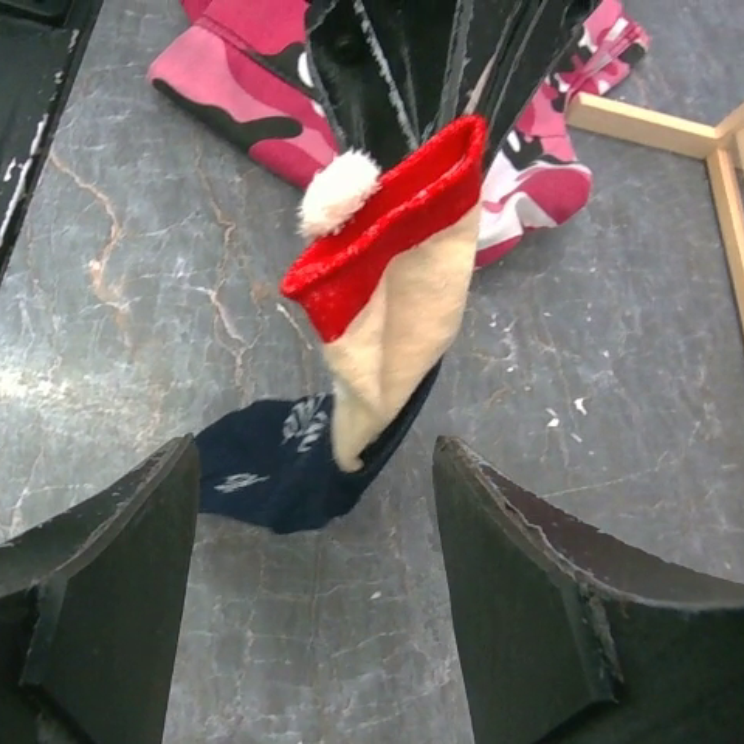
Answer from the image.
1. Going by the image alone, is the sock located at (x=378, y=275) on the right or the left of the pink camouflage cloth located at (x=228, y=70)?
Right
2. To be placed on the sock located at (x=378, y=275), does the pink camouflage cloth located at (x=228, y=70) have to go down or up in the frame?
Down
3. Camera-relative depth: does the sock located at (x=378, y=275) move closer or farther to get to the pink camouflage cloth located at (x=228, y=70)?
Farther
